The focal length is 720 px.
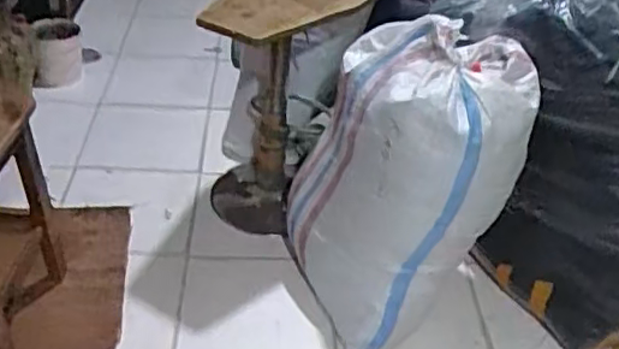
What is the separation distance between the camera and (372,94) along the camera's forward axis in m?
1.699

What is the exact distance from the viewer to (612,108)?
66.51 inches

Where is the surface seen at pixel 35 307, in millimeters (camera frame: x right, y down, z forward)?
(-738, 358, 1956)

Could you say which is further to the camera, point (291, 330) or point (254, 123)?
point (254, 123)

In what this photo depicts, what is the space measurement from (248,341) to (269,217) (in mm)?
503

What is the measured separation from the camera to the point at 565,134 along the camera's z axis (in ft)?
5.864

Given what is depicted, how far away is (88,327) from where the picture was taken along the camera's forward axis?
6.375 ft

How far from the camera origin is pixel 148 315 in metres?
1.924

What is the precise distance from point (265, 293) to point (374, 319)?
374 millimetres

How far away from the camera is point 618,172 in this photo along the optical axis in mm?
1769

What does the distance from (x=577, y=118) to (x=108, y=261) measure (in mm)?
1379

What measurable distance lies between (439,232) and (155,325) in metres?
0.770

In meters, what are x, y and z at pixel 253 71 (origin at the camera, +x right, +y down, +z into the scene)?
(-0.203, -0.369, 2.608)

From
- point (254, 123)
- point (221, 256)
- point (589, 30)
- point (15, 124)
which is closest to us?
point (589, 30)

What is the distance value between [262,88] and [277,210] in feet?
1.574

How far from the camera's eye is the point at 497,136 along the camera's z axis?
1631mm

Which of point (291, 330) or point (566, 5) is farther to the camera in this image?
point (291, 330)

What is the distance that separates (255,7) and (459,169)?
28.17 inches

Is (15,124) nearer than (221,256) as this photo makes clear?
Yes

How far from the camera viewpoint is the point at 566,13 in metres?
1.607

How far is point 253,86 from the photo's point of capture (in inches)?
99.77

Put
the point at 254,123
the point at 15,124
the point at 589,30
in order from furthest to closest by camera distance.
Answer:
the point at 254,123 > the point at 15,124 > the point at 589,30

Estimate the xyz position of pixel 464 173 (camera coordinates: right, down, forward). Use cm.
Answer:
(35.8, -0.1, 166.7)
